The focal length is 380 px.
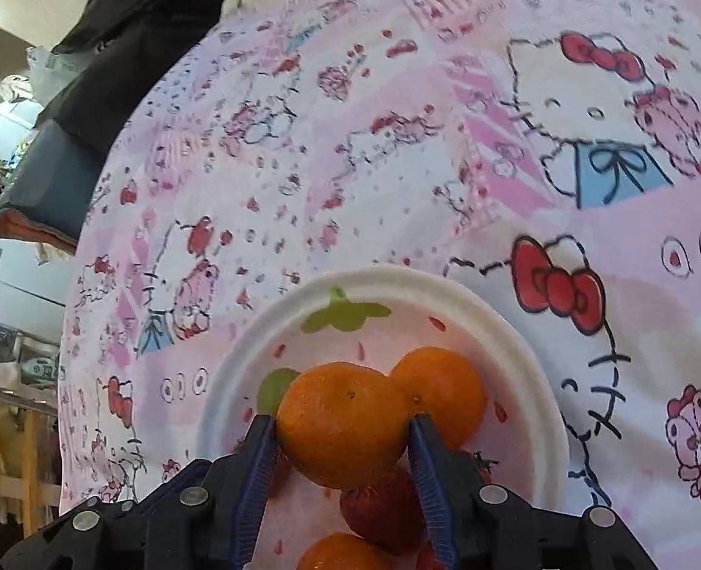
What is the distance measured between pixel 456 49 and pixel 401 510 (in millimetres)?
283

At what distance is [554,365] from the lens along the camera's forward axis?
0.129m

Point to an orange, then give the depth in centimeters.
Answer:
(341, 424), 10.4 centimeters

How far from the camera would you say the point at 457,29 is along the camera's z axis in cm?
23.2

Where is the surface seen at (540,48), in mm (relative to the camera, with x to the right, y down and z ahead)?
(118, -152, 181)

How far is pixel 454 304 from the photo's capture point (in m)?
0.154

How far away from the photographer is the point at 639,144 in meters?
0.130

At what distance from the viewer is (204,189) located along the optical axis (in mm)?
325

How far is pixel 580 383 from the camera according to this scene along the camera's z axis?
121 millimetres

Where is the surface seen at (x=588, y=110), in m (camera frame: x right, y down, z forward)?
(0.122, -0.094, 0.152)

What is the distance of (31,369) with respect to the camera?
1.584 metres

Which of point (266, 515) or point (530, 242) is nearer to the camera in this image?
point (530, 242)

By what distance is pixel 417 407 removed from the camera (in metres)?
0.133

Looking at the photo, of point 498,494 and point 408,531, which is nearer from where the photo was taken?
point 498,494

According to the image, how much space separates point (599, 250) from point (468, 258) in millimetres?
58

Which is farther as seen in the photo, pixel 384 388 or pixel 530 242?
pixel 530 242

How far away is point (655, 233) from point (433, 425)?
0.120 metres

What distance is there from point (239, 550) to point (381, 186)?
7.44 inches
